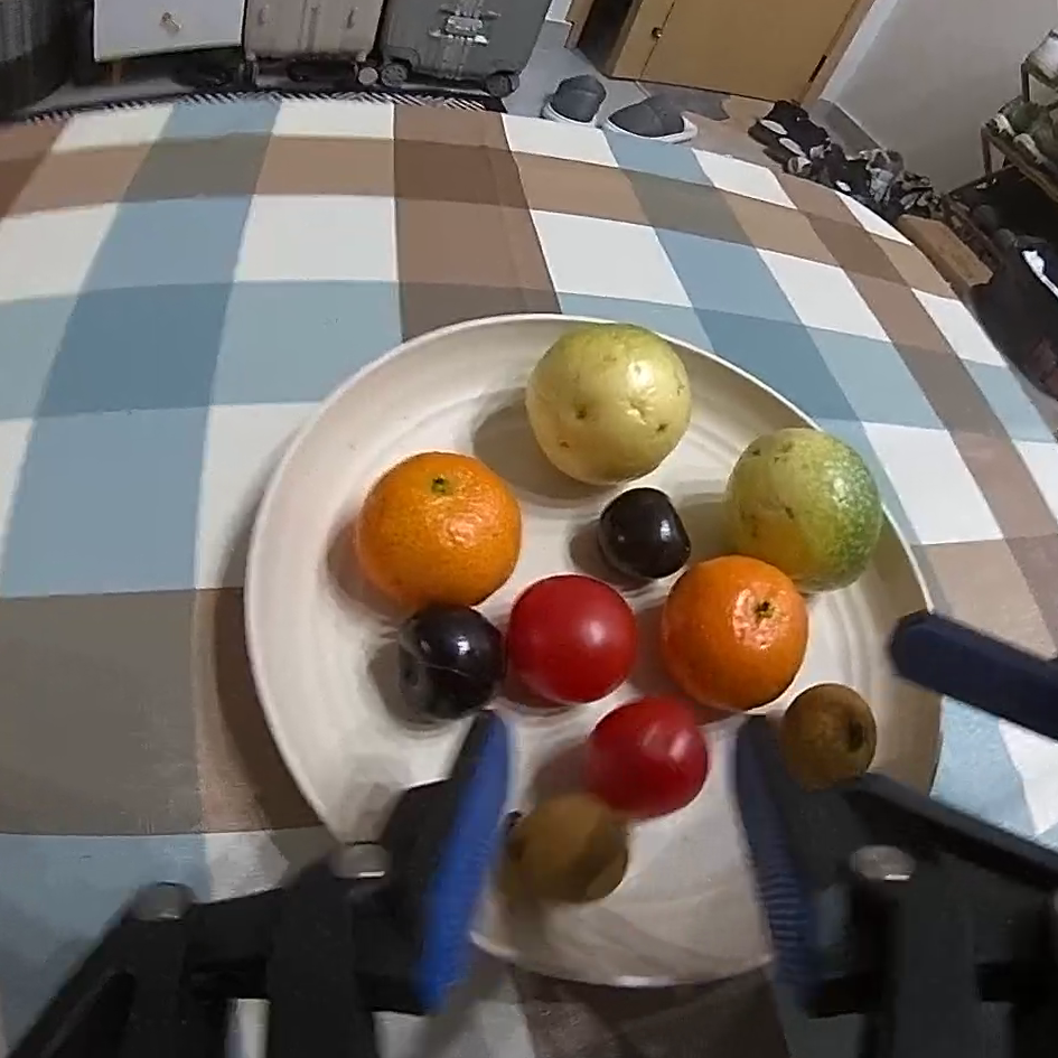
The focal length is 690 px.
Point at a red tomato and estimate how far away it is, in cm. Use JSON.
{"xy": [646, 755], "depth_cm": 14.4}
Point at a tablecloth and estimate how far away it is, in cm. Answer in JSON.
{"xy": [80, 354], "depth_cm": 17.7}
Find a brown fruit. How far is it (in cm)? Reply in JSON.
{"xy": [564, 845], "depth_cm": 12.9}
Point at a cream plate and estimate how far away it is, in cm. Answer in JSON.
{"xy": [282, 545], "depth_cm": 15.1}
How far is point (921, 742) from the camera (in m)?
0.185
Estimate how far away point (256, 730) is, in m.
0.147
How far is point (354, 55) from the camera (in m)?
1.127
